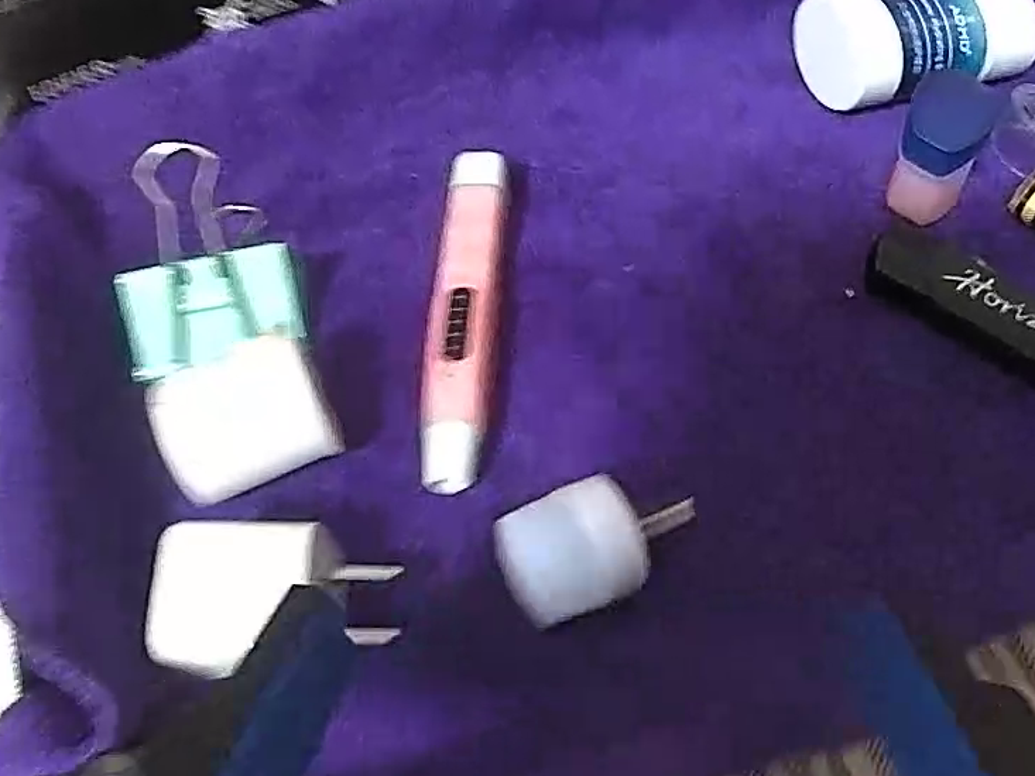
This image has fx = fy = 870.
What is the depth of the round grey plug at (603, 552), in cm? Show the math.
Real size ≈ 2.2 cm
Edge pixels: (570, 484), (625, 597)
Size in the image = √((625 − 570)² + (597 − 484)²) = 126 px
Depth = focal length × real size / size in the image = 870 × 2.2 / 126 = 15.2 cm
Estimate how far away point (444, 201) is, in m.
0.22
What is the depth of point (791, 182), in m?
0.22
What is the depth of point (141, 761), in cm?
7.2
